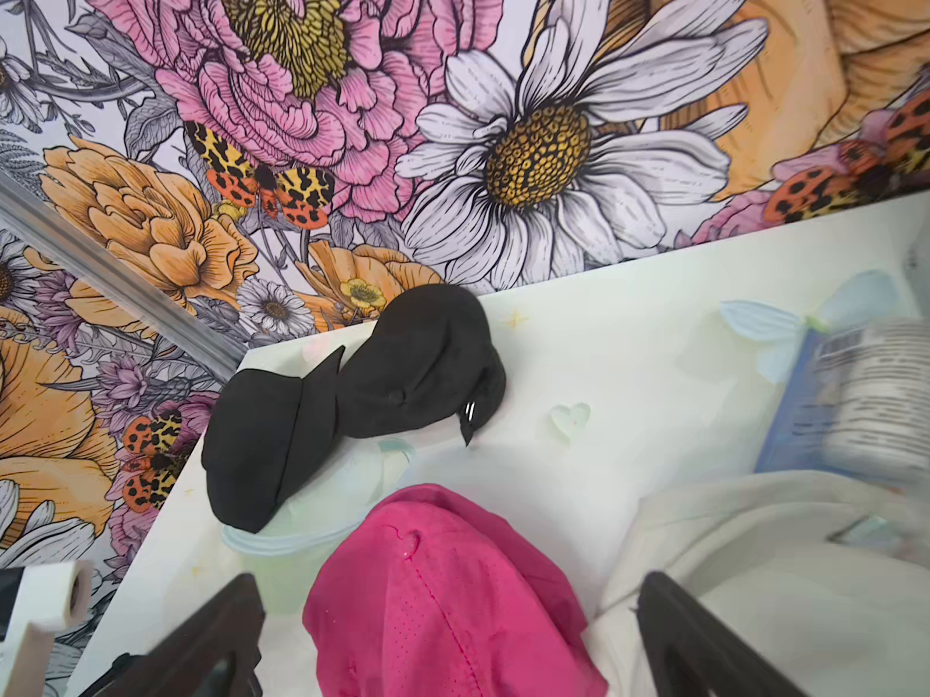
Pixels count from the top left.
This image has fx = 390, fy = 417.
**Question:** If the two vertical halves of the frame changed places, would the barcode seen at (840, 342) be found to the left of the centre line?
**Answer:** yes

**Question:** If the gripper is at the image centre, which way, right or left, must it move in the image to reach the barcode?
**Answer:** right

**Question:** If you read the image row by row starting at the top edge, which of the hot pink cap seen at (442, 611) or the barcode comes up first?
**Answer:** the barcode

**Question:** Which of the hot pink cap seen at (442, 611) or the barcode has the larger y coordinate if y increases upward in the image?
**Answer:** the barcode

